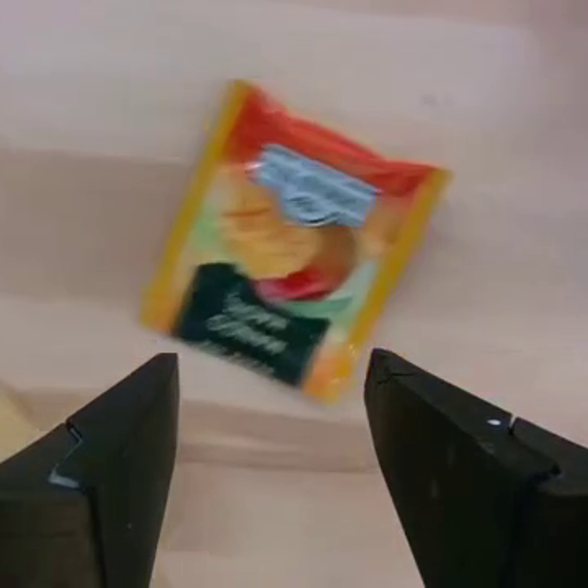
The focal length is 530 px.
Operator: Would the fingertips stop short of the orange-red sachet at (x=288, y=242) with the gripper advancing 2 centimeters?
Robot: yep
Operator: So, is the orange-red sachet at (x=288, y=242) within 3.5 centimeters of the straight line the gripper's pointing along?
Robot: yep
